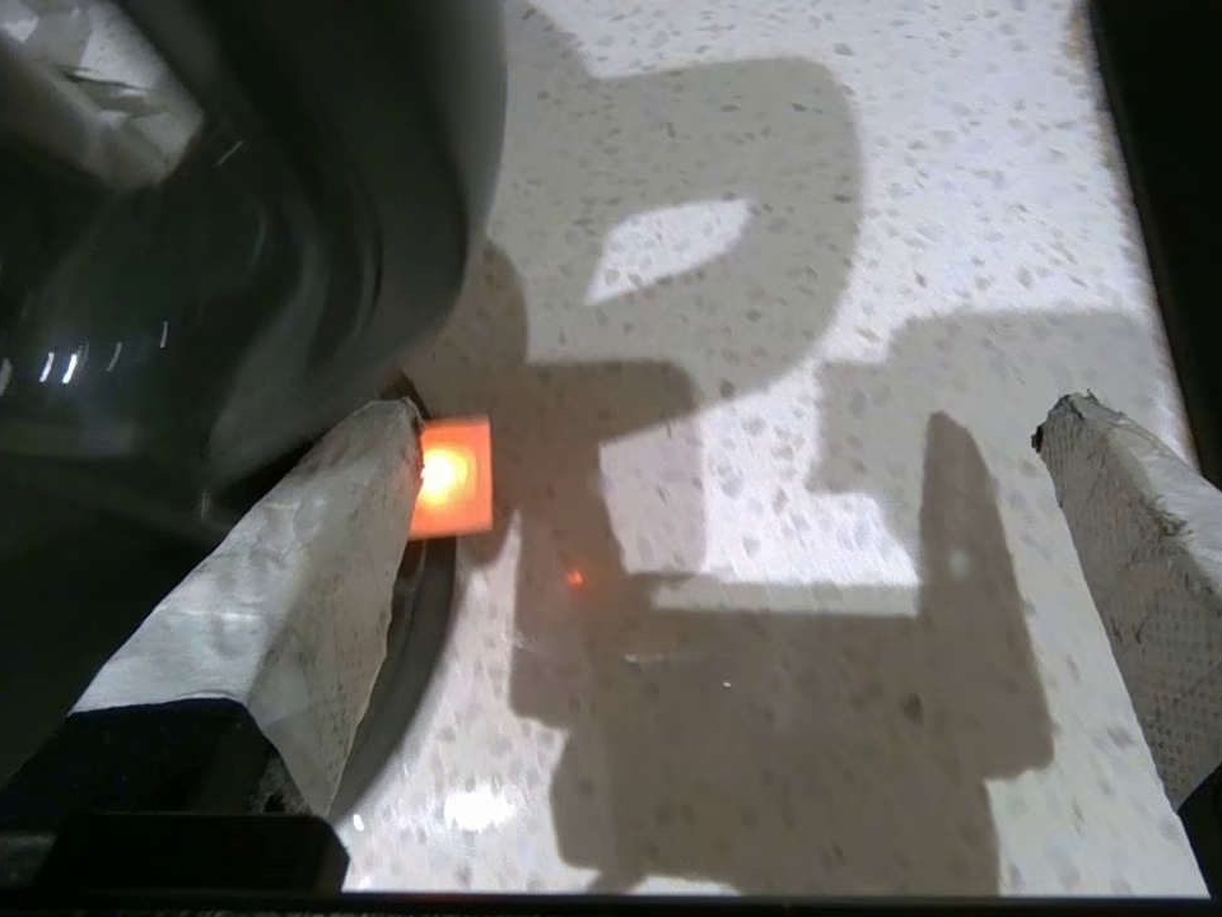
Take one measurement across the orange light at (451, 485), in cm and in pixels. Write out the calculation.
Real size ≈ 1.9 cm
Edges: (451, 419), (451, 536)
Apparent size = 536 − 419 = 117 px
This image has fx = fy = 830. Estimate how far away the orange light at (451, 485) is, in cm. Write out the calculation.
Distance from the camera = focal length × real size / apparent size = 830 × 1.9 / 117 = 13.5 cm
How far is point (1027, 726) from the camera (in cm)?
14.3
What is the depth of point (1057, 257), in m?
0.168
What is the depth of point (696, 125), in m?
0.194
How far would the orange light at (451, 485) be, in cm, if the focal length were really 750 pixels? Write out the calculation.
Distance from the camera = focal length × real size / apparent size = 750 × 1.9 / 117 = 12.2 cm
